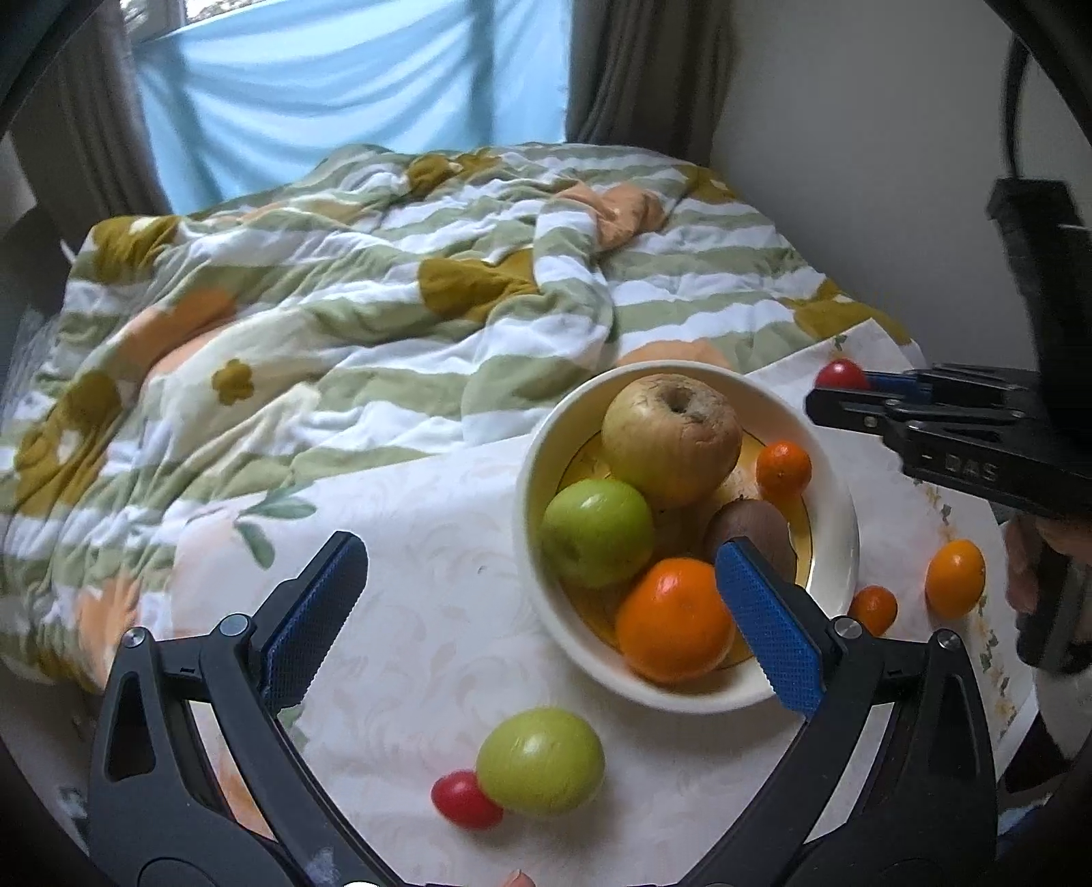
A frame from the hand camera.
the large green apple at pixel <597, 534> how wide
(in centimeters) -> 5.1cm
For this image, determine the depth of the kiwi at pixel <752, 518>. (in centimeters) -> 17.8cm
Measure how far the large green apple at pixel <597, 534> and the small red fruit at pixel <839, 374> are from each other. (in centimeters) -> 13.9cm
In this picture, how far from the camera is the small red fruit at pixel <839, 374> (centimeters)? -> 16.6cm
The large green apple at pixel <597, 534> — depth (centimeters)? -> 17.0cm
